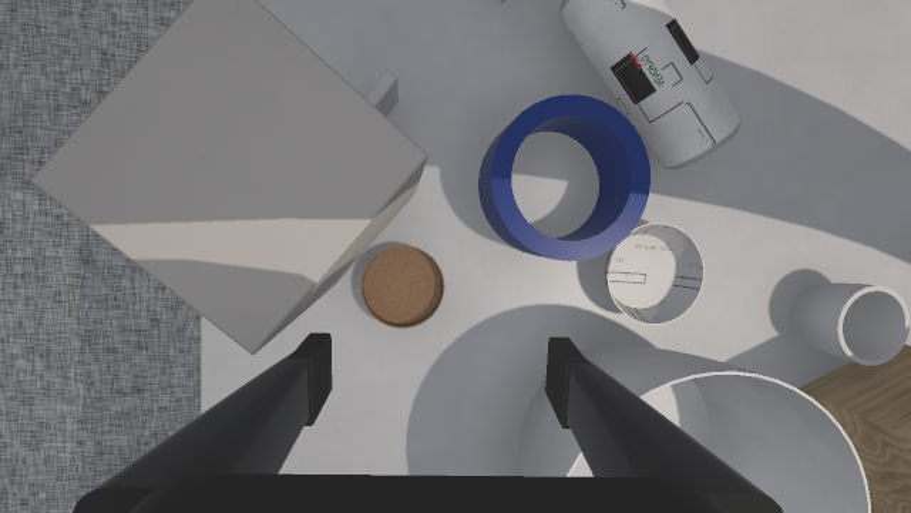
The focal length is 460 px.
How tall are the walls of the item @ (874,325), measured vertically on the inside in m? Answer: around 0.039 m
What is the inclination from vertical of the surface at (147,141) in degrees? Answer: around 90°
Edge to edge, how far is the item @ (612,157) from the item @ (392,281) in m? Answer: around 0.046 m
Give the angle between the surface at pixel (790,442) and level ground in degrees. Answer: around 83°
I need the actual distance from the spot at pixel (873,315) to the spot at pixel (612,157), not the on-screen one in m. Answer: around 0.232 m
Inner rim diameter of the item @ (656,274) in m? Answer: around 0.068 m
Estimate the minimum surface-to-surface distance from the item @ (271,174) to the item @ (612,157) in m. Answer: around 0.045 m
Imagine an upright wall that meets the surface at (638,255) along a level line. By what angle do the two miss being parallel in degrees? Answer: around 90°
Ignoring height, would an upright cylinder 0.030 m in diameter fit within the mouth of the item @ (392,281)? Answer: yep
